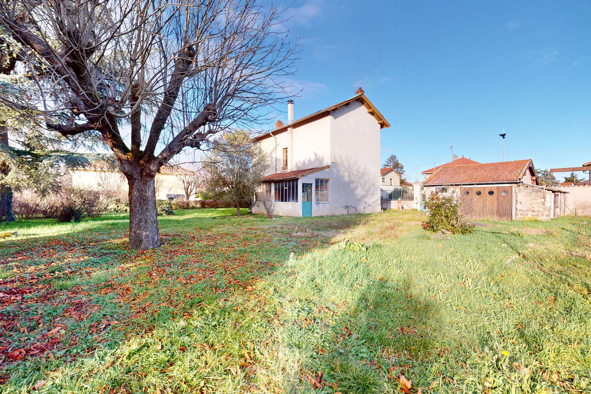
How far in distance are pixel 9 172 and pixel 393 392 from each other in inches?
577

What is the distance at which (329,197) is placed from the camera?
1739cm

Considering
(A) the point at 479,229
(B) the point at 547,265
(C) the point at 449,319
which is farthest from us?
(A) the point at 479,229

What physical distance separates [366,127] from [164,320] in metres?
19.7

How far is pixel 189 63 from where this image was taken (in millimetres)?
5555

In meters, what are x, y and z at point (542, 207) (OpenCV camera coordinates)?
(13.60, 0.58, 13.25)

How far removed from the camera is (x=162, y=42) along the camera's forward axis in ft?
15.6

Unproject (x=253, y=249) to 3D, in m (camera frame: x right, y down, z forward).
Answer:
(-1.17, 1.46, 6.68)

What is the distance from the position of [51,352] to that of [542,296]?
6.15m

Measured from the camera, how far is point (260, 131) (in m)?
6.36

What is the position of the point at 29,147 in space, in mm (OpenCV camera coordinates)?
(-11115, -2091, 10062)

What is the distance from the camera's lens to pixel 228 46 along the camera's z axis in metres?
4.88

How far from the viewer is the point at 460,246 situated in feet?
21.1

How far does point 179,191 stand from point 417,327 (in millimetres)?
33974

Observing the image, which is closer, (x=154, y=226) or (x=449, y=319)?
(x=449, y=319)

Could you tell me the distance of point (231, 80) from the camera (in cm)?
548

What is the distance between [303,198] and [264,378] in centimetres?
1457

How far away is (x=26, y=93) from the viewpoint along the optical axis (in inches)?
226

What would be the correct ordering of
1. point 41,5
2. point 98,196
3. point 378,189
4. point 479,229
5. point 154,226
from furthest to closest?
point 378,189 → point 98,196 → point 479,229 → point 154,226 → point 41,5

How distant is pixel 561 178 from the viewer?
28.8 metres

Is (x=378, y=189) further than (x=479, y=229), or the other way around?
(x=378, y=189)

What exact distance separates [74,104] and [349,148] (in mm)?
16403

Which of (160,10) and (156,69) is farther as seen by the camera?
(156,69)
